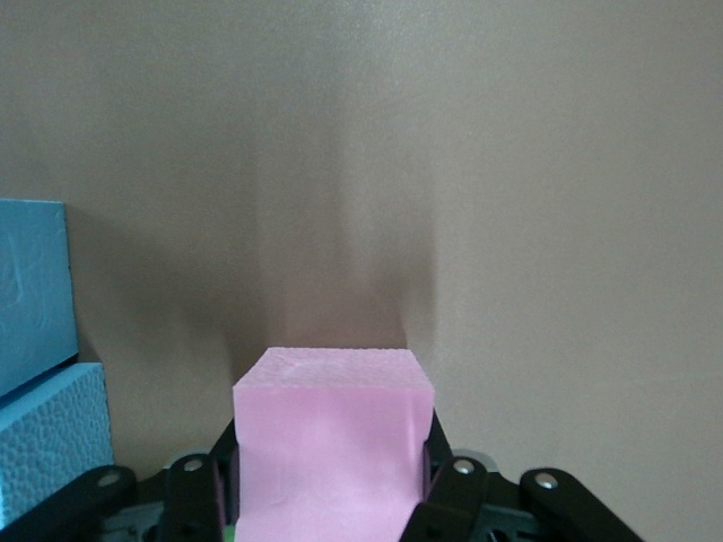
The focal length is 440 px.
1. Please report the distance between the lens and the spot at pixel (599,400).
19.9cm
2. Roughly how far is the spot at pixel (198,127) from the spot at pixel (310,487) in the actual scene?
13.3cm
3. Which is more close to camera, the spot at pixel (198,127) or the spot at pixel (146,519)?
the spot at pixel (146,519)
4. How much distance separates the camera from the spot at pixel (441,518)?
8.8cm
